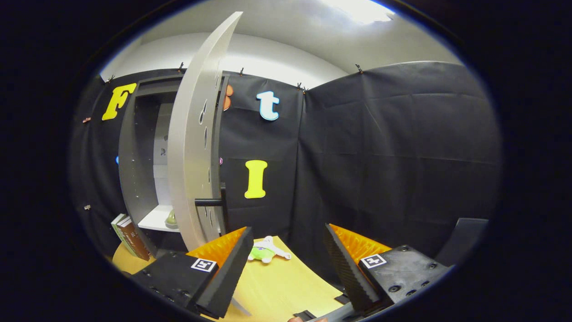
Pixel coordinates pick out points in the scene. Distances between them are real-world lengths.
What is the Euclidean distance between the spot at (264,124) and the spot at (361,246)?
Roughly 111.0 centimeters.
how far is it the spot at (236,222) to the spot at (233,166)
Roughly 49.8 centimeters.
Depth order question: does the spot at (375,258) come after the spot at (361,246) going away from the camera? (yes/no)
No.
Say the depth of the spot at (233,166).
Roughly 100.2 centimeters.
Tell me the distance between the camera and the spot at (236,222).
Roughly 101.0 centimeters.
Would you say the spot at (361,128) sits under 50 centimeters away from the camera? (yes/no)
No.
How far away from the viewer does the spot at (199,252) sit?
Roughly 7.8 centimeters.
